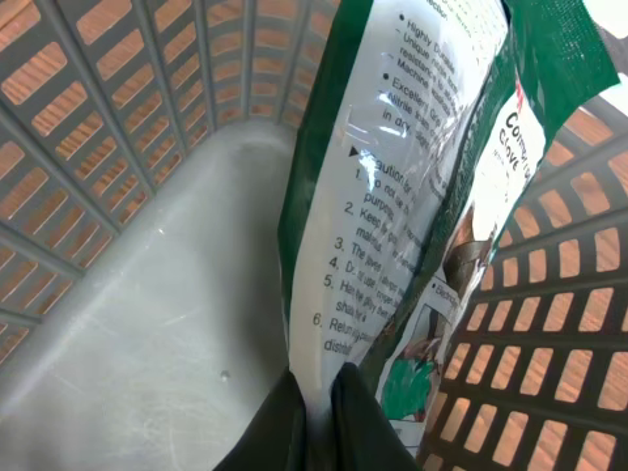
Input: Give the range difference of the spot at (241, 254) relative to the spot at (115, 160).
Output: Looks like 0.084 meters.
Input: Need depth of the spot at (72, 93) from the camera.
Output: Somewhere near 0.173 meters.
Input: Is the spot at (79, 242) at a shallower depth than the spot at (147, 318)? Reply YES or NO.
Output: YES
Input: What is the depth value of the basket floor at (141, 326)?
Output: It's roughly 0.289 meters from the lens.
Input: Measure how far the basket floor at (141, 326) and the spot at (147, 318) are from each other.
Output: approx 0.006 meters
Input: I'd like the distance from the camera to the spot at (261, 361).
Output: Approximately 0.297 meters.
